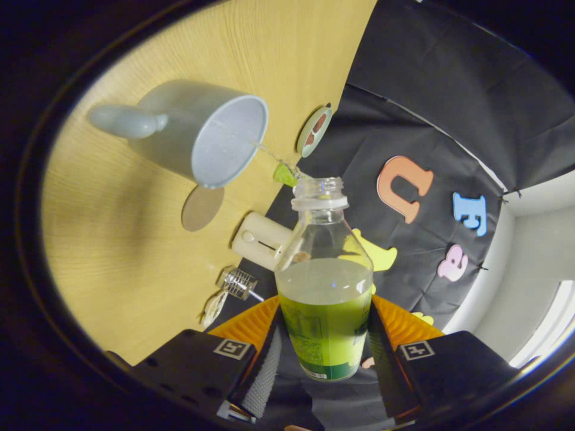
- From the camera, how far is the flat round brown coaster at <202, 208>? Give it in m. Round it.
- 0.32 metres.
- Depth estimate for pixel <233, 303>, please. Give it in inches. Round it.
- 30 inches.
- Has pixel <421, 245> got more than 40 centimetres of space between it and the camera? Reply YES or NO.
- YES.
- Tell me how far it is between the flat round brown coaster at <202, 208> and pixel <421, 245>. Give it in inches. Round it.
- 36 inches.
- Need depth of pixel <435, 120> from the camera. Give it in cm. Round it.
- 68 centimetres.
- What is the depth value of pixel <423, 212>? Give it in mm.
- 758 millimetres.
